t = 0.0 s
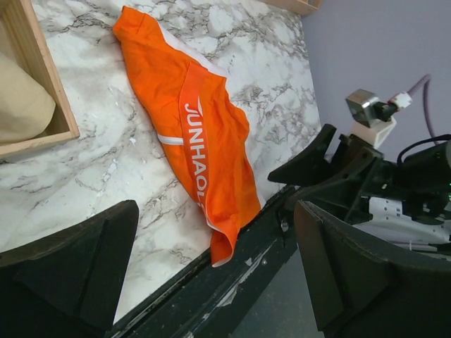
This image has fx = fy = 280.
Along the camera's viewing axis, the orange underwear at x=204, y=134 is 34.8 cm out.
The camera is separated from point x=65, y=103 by 21.7 cm.
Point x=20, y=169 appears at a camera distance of 23.1 cm.
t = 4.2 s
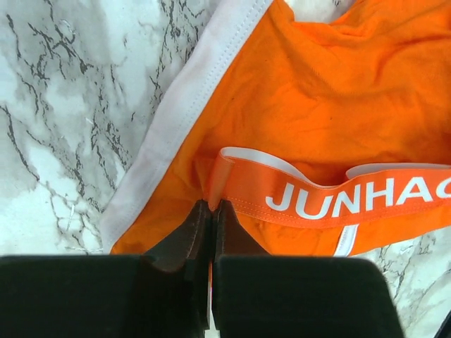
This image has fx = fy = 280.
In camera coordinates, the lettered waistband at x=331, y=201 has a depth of 15.7 cm.
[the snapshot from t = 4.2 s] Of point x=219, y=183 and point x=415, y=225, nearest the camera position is point x=219, y=183.
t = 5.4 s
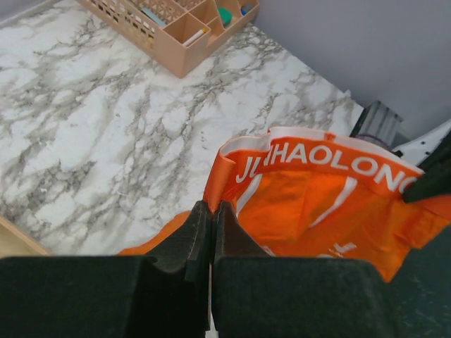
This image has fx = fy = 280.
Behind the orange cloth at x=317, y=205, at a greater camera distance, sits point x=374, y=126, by 47.2 cm.
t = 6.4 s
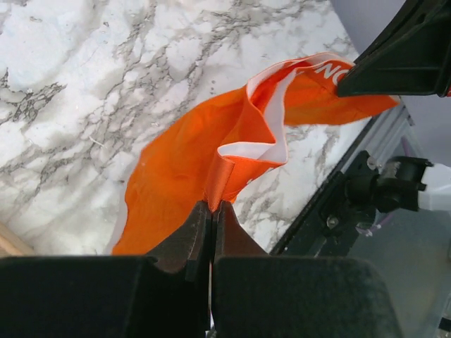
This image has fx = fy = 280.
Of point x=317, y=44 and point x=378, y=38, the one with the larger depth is point x=317, y=44.
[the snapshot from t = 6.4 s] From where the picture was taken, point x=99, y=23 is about 36.2 cm away.
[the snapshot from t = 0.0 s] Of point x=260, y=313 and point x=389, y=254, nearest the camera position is point x=389, y=254.
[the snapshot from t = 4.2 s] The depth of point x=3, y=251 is 15.2 cm.
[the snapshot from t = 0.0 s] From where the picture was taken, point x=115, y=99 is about 30.3 cm away.
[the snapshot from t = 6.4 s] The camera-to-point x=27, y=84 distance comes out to 31.7 cm.
